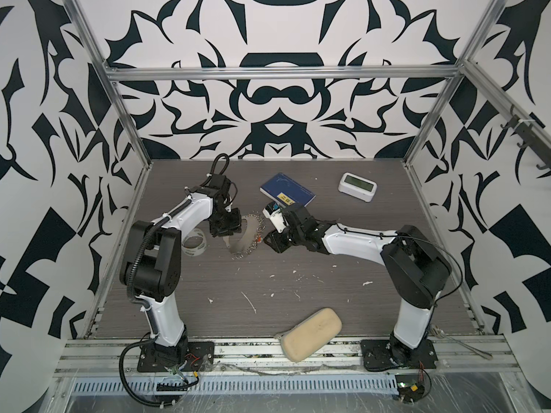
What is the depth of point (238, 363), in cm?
74.4
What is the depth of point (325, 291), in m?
0.873
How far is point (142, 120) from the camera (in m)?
1.107
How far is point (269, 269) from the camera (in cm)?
91.6
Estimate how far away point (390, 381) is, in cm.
72.4
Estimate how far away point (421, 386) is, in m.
0.724
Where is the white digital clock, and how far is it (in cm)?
(364, 189), 107.2 cm
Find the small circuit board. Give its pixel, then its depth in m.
(410, 388), 0.719 m
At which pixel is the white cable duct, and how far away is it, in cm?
(334, 383), 71.9 cm
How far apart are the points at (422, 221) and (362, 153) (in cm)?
38.0
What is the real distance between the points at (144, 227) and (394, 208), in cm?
94.3
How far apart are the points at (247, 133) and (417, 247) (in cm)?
80.6
